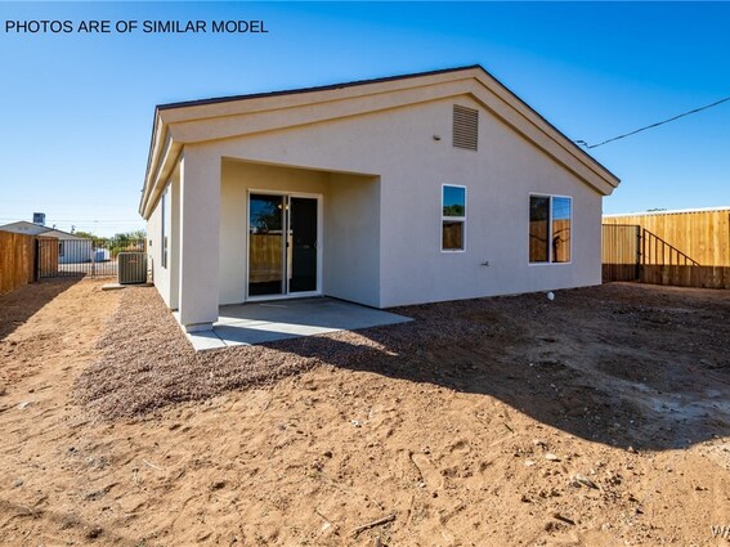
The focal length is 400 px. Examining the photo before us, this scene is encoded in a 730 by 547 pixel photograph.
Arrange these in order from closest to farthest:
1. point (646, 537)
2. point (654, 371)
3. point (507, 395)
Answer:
1. point (646, 537)
2. point (507, 395)
3. point (654, 371)

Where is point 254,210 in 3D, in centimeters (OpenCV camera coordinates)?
(-238, -135, 854)

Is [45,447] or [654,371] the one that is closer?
[45,447]

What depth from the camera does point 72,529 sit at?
2221 millimetres

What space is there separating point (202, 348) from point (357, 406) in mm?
2439

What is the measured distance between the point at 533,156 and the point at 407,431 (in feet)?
29.7

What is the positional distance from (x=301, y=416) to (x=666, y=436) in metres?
3.09

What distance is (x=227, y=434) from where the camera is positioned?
3.31m

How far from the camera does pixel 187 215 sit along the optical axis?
19.1ft

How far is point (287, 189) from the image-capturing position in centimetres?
878

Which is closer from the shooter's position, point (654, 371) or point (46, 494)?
point (46, 494)

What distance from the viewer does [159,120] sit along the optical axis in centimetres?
629

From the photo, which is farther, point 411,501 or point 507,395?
point 507,395

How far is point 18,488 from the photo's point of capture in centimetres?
260

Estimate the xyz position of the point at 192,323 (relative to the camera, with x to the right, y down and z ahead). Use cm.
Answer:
(-260, 76, 600)

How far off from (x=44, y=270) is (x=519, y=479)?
23370mm

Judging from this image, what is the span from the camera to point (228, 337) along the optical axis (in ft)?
18.7

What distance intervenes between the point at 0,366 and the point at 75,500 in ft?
13.1

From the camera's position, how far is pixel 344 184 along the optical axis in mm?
8774

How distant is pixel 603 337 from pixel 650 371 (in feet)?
5.28

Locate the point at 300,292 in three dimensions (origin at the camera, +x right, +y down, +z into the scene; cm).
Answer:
(-149, 45, 918)

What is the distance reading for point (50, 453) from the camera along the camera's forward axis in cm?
303

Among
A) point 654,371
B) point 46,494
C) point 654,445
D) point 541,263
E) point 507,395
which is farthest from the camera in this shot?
point 541,263
